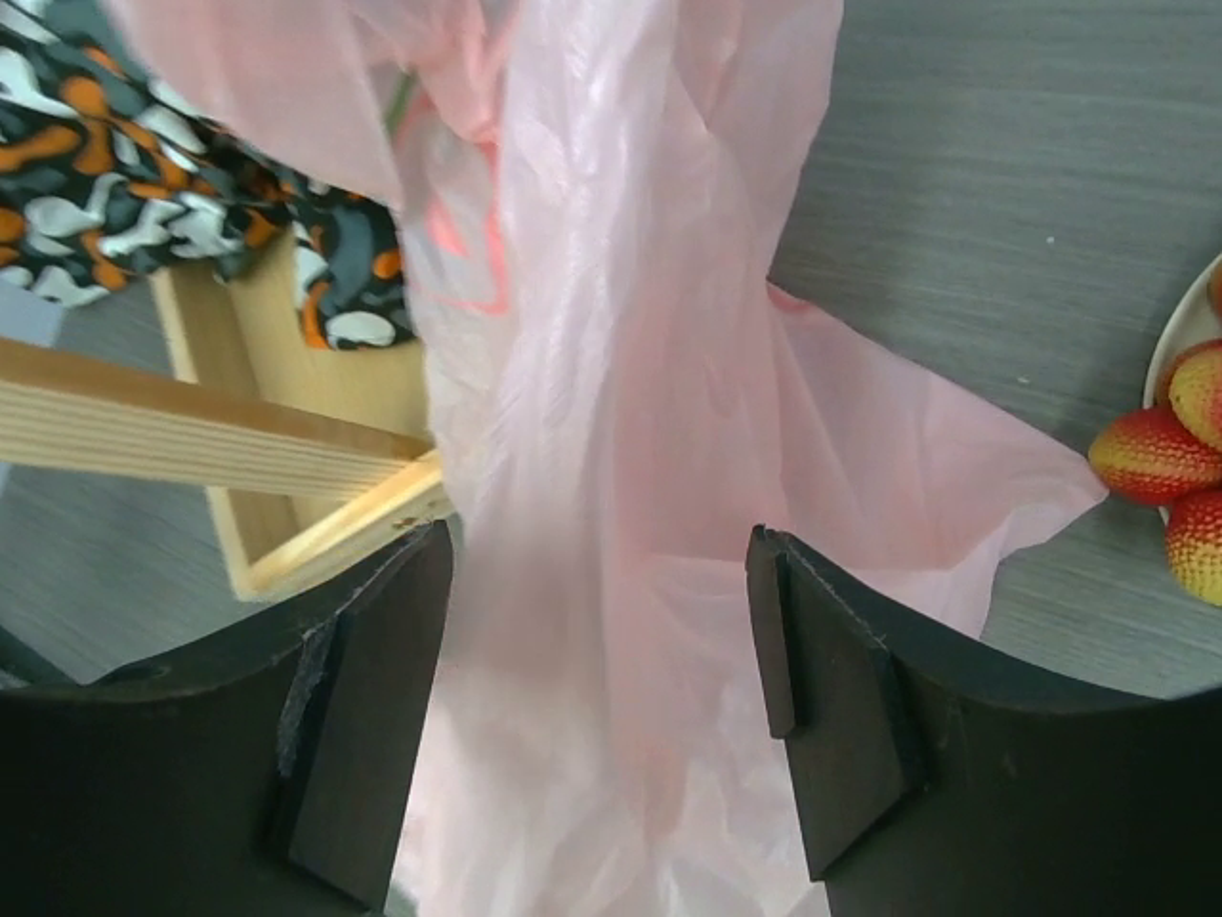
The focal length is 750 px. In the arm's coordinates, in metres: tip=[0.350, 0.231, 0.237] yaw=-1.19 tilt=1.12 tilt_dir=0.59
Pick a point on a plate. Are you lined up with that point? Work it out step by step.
Plate: at (1186, 323)
Where the gripper would land if it went straight down: (794, 583)
Error right in the image ≈ 0.161 m
Error up in the image ≈ 0.098 m
Image right, in the arm's axes = (cos(yaw), sin(yaw)) = (cos(-1.19), sin(-1.19)) = (0.372, -0.928)
Image up, in the arm's axes = (-sin(yaw), cos(yaw)) = (0.928, 0.372)
Move = error right × image right + error up × image up = 0.161 × (0.372, -0.928) + 0.098 × (0.928, 0.372) = (0.151, -0.113) m
New position = tip + move = (0.350, 0.231) + (0.151, -0.113) = (0.501, 0.118) m
Distance to move = √(0.151² + (-0.113)²) = 0.189 m
Lined up (within 0.02 m)? 0.189 ≥ 0.02, so no
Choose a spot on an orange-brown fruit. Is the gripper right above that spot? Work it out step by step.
Orange-brown fruit: at (1152, 463)
Where the gripper would land if it went straight down: (794, 583)
Error right in the image ≈ 0.135 m
Error up in the image ≈ 0.038 m
Image right, in the arm's axes = (cos(yaw), sin(yaw)) = (cos(-1.19), sin(-1.19)) = (0.372, -0.928)
Image up, in the arm's axes = (-sin(yaw), cos(yaw)) = (0.928, 0.372)
Move = error right × image right + error up × image up = 0.135 × (0.372, -0.928) + 0.038 × (0.928, 0.372) = (0.085, -0.111) m
New position = tip + move = (0.350, 0.231) + (0.085, -0.111) = (0.435, 0.120) m
Distance to move = √(0.085² + (-0.111)²) = 0.140 m
Lined up (within 0.02 m)? 0.140 ≥ 0.02, so no
